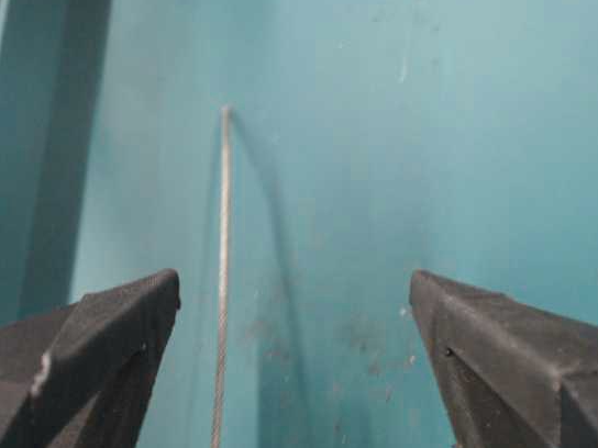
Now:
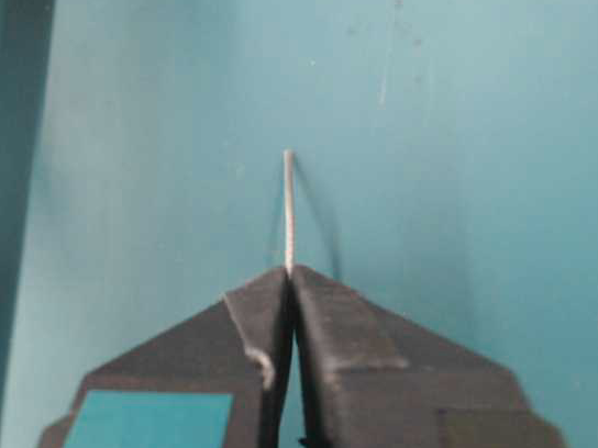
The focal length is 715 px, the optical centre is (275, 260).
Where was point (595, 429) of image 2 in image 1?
hidden
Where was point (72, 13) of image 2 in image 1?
[127, 0]
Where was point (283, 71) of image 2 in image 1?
[314, 54]
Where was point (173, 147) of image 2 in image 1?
[216, 119]
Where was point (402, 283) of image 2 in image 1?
[419, 241]
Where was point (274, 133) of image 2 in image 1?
[306, 108]
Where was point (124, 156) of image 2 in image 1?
[173, 125]
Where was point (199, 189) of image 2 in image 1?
[239, 155]
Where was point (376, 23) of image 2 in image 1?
[398, 13]
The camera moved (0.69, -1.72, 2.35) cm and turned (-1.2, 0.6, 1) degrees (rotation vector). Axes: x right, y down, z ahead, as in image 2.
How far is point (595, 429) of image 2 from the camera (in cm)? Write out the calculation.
In image 1: hidden, so can't triangulate
Depth by eye ≈ 17.8 cm
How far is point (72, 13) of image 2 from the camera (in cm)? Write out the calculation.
In image 1: (127, 0)
Lens distortion: small
Without the rotation = (127, 0) rotated by (1.2, -0.6, -1) degrees = (113, -15)
Shift in x = 113 − 72 = 41 px
Pixels from centre = 113 − 275 = -162 px
Depth = (focal length × move right − pixels from centre × move ahead) ÷ shift = (715 × 0.69 − (-162) × 2.35) ÷ 41 = (493.35 − (-380.7)) ÷ 41 = 874.05 ÷ 41 = 21.3 cm
